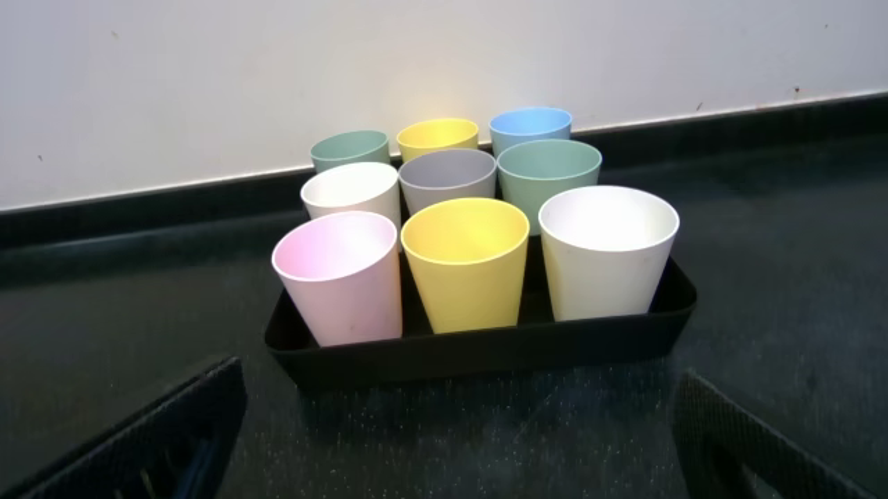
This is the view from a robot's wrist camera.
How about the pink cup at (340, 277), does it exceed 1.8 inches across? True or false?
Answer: true
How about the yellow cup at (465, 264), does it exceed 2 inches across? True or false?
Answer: true
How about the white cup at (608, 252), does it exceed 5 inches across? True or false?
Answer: false
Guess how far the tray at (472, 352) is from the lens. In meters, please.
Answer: Estimated at 0.268 meters.
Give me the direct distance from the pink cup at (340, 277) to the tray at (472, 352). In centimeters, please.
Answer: I get 9.0 centimeters.
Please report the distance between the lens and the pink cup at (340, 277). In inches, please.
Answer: It's about 9.5 inches away.
